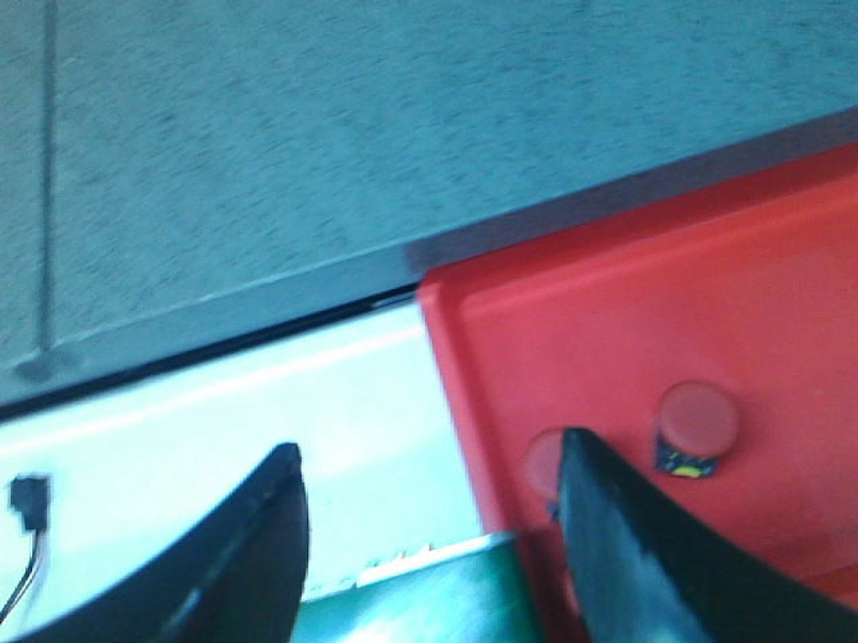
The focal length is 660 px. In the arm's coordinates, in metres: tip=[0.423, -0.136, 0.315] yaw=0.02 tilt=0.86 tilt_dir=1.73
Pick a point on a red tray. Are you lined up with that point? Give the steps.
Red tray: at (669, 335)
Spot straight below the gripper: (515, 593)
Offset right in the picture ≈ 0.103 m
Offset up in the picture ≈ 0.149 m
Picture right, in the arm's axes = (cos(yaw), sin(yaw)) = (cos(0.02), sin(0.02)) = (1.000, 0.020)
Picture up, in the arm's axes = (-sin(yaw), cos(yaw)) = (-0.020, 1.000)
Move = offset right × picture right + offset up × picture up = 0.103 × (1.000, 0.020) + 0.149 × (-0.020, 1.000) = (0.100, 0.151) m
New position = tip + move = (0.423, -0.136) + (0.100, 0.151) = (0.523, 0.015) m
Distance to move = √(0.100² + 0.151²) = 0.181 m
Lined up (within 0.02 m)? 0.181 ≥ 0.02, so no
